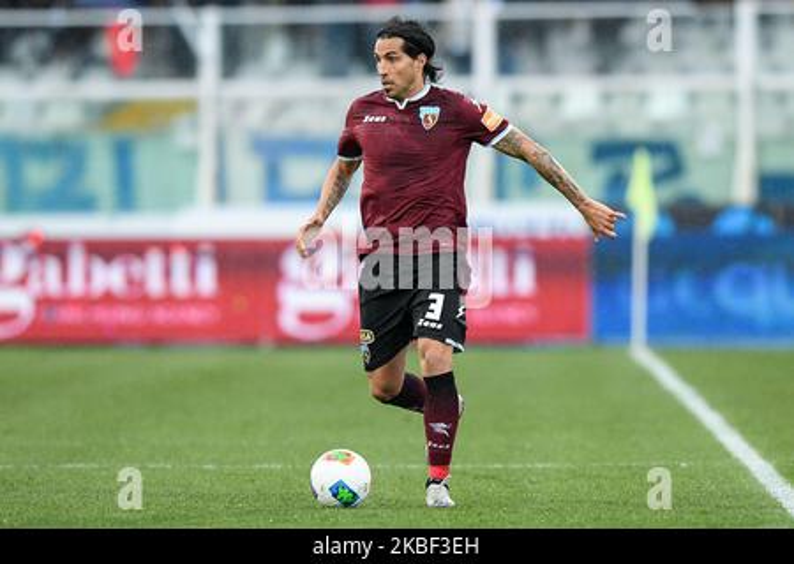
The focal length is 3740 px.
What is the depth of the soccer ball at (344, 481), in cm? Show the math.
Opposite edges: (309, 477), (371, 477)
Actual size ≈ 29.4 cm
Apparent size = 371 - 309 = 62 px
Distance from the camera = focal length · actual size / apparent size = 3740 · 29.4 / 62 = 1773.5 cm
